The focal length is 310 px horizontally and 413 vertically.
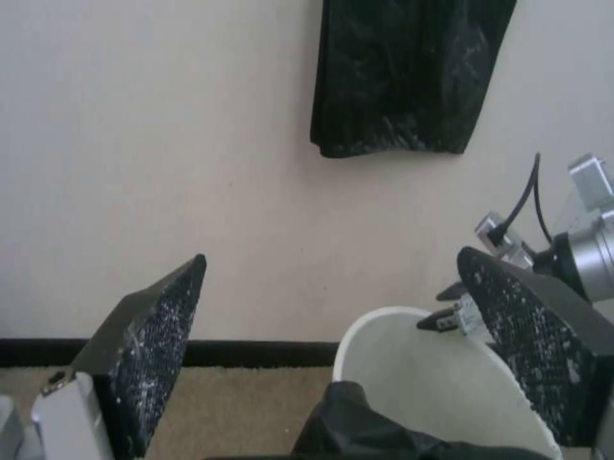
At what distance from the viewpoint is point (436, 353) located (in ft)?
1.20

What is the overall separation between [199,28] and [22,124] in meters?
0.28

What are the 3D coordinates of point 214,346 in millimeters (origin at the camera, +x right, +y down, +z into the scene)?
(-200, 188, 671)

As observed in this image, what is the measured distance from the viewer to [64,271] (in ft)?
1.85

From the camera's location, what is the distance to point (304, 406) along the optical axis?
0.65 metres

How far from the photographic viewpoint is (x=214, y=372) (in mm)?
669

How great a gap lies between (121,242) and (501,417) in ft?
1.95

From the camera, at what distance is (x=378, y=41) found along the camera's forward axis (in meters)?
0.42

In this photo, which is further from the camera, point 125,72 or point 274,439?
point 274,439

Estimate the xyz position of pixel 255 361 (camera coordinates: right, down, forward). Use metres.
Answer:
(-0.115, 0.218, 0.691)

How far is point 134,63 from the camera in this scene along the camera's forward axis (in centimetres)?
43.8

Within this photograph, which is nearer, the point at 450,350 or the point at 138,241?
the point at 450,350

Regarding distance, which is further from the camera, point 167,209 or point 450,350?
point 167,209

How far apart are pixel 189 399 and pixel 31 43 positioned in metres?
0.50

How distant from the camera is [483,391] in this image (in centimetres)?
33.2

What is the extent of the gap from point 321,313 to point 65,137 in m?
0.51

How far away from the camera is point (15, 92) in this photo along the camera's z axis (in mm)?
436

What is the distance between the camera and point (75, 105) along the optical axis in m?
0.45

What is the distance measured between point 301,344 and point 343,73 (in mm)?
459

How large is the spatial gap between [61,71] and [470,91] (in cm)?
60.1

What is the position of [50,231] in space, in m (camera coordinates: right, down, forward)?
(-0.440, 0.002, 0.529)
